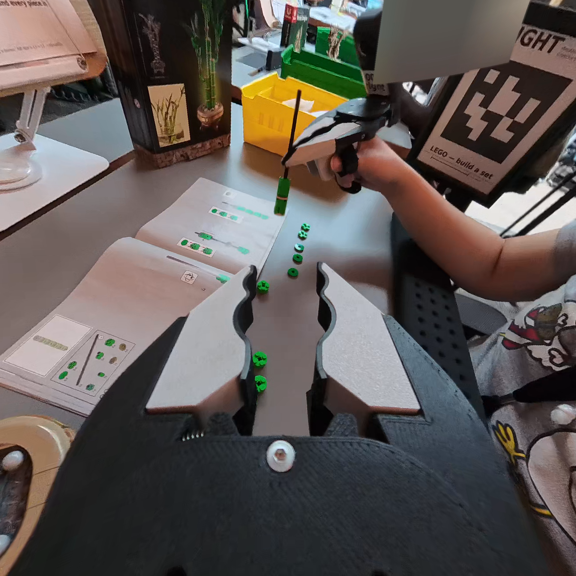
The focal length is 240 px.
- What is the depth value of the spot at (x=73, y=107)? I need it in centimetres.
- Around 176.6 centimetres
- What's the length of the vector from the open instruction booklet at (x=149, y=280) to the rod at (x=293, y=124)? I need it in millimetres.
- Around 247 millimetres
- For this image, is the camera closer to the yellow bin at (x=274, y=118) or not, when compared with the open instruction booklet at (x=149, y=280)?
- No
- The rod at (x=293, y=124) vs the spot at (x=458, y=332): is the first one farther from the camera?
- No
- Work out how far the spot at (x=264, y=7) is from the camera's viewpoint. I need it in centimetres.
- Around 96.3 centimetres
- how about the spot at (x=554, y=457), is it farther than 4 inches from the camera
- Yes
